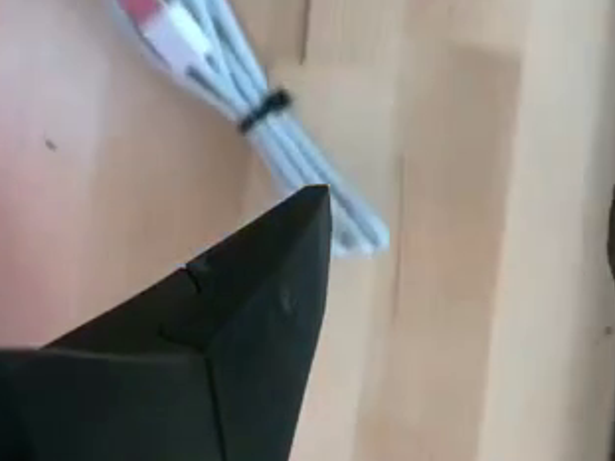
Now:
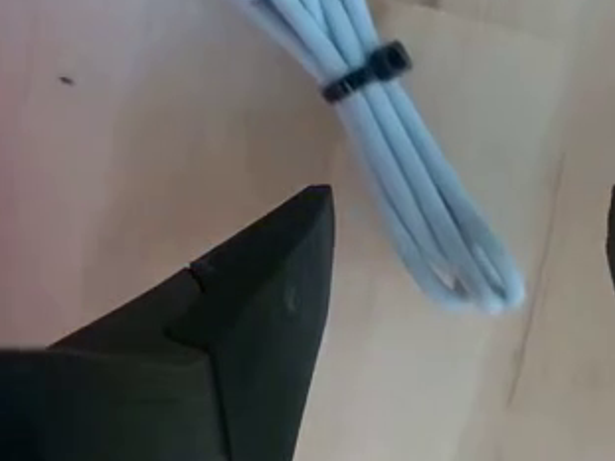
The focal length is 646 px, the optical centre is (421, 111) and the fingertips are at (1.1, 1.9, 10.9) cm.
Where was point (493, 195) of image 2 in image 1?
[359, 180]
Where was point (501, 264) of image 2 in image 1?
[371, 222]
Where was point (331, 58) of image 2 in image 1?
[240, 104]
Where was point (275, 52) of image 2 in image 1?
[201, 106]
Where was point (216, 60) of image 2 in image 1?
[159, 117]
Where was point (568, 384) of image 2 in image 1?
[433, 300]
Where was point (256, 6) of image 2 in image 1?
[185, 77]
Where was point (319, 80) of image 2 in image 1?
[234, 120]
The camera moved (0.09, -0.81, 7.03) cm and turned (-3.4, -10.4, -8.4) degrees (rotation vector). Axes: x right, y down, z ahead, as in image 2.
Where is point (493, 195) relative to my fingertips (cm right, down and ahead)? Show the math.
In image 1: (359, 180)
Lens distortion: small
With the camera's turn undone = (359, 180) rotated by (3.4, 10.4, 8.4) degrees = (470, 140)
Disparity in y = 140 - 195 = -55 px
Pixels from centre = 140 - 111 = 29 px
Depth = (focal length × move down - pixels from centre × move ahead) / disparity = (646 × (-0.81) - 29 × 7.03) / (-55) = (-523.26 - 203.87) / (-55) = -727.13 / (-55) = 13.2 cm
Right of the camera = (x - centre x) × depth / focal length = (493 - 421) × 13.2 / 646 = 1.5 cm
Down from the camera = (y - centre y) × depth / focal length = (195 - 111) × 13.2 / 646 = 1.7 cm
Offset = (right, down, depth) - fingertips = (1.5, 1.7, 13.2) - (1.1, 1.9, 10.9) = (0.4, -0.2, 2.3) cm
Between the fingers? no
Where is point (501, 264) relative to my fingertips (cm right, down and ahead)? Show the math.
In image 1: (371, 222)
Lens distortion: small
With the camera's turn undone = (371, 222) rotated by (3.4, 10.4, 8.4) degrees = (475, 183)
Disparity in y = 183 - 264 = -81 px
Pixels from centre = 183 - 111 = 72 px
Depth = (focal length × move down - pixels from centre × move ahead) / disparity = (646 × (-0.81) - 72 × 7.03) / (-81) = (-523.26 - 506.16) / (-81) = -1029.42 / (-81) = 12.7 cm
Right of the camera = (x - centre x) × depth / focal length = (501 - 421) × 12.7 / 646 = 1.6 cm
Down from the camera = (y - centre y) × depth / focal length = (264 - 111) × 12.7 / 646 = 3.0 cm
Offset = (right, down, depth) - fingertips = (1.6, 3.0, 12.7) - (1.1, 1.9, 10.9) = (0.5, 1.1, 1.8) cm
Between the fingers? maybe
